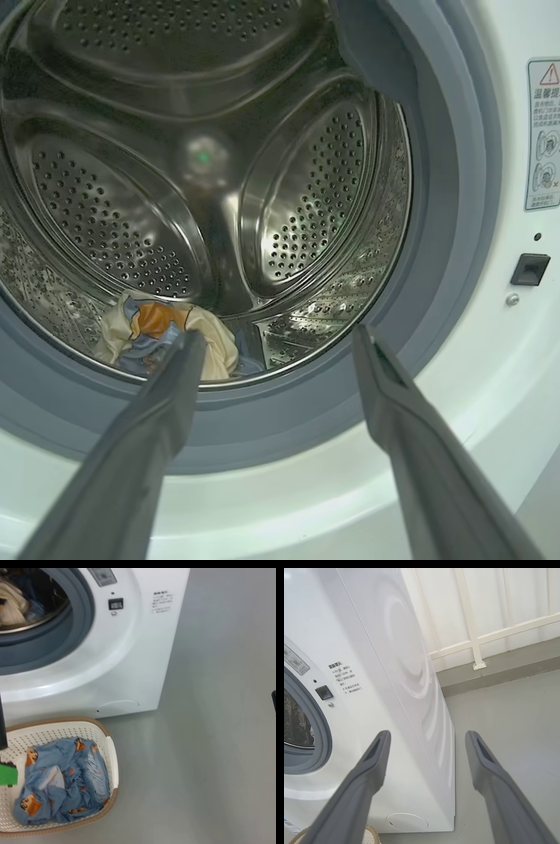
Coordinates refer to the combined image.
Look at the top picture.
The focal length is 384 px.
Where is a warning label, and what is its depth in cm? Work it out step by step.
Location: (548, 131)
Opposite edges: (546, 208), (550, 58)
Size in pixels = sqrt((550 - 546)**2 + (208 - 58)**2) = 150 px
Real size ~ 7.4 cm
Distance from the camera = focal length * real size / size in pixels = 384 * 7.4 / 150 = 18.9 cm
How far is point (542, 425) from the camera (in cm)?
25.0
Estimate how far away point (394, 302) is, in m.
0.24
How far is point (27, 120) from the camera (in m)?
0.37
